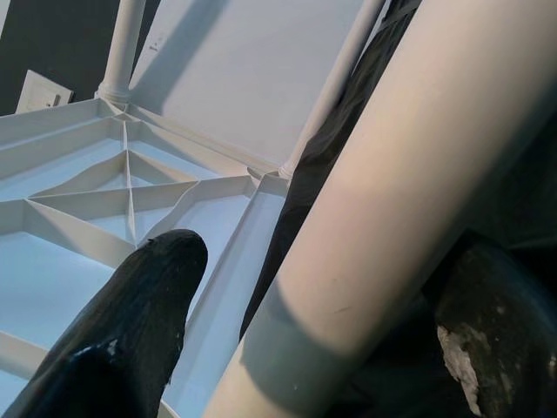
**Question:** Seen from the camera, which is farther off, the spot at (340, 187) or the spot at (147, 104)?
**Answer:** spot at (147, 104)

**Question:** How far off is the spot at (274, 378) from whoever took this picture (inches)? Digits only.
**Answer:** 3.5

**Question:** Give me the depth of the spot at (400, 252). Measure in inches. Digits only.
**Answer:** 3.0

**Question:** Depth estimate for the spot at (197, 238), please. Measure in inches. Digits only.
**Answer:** 3.5

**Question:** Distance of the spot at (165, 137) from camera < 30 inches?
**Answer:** yes

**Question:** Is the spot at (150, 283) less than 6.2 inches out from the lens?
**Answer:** yes

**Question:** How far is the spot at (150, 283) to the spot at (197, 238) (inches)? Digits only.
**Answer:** 0.9

